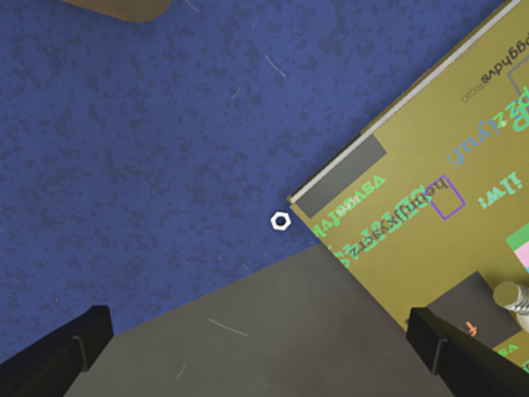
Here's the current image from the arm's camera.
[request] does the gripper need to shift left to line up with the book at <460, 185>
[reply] no
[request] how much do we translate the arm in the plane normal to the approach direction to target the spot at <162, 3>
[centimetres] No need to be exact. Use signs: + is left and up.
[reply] +4, +12
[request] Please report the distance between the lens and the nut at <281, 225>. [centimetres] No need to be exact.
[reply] 17
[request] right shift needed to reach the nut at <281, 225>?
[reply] yes
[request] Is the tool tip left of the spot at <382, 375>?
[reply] yes
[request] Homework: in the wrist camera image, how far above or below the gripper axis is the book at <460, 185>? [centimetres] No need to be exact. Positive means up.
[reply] +4
